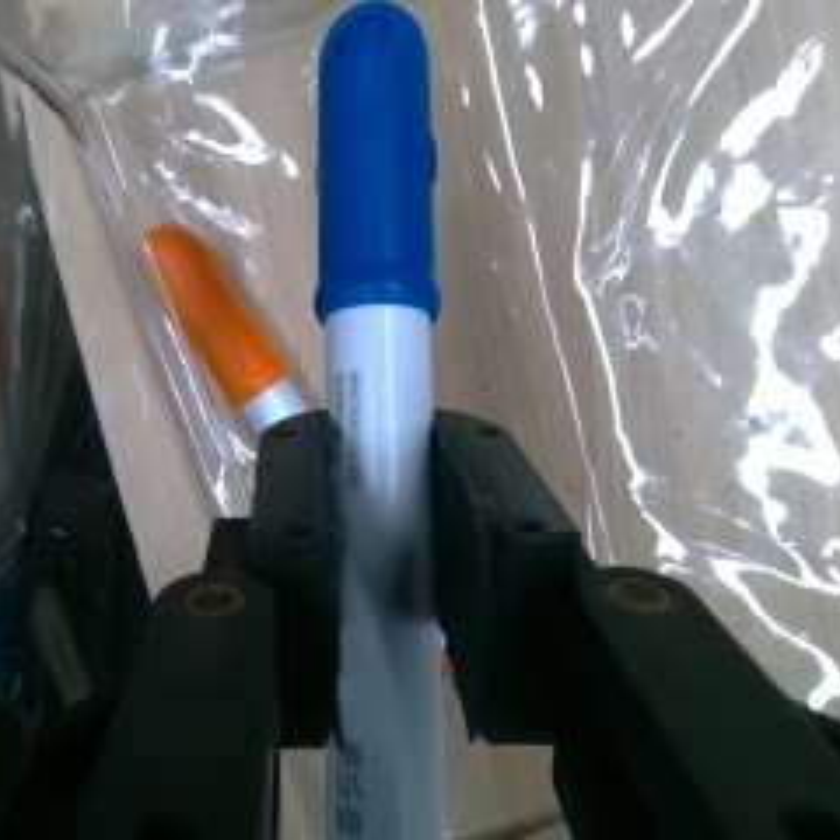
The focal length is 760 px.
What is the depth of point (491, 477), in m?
0.090
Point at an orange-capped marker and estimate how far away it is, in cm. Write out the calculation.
Position in the image: (229, 341)
Edge pixels: (195, 343), (247, 308)
Apparent size = √((247 − 195)² + (343 − 308)²) = 63 px
Physical size ≈ 1.5 cm
Depth = focal length × physical size ÷ apparent size = 760 × 1.5 ÷ 63 = 18.1 cm
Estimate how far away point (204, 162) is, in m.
0.190
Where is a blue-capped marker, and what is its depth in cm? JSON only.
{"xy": [379, 159], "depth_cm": 12.3}
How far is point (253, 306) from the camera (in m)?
0.196
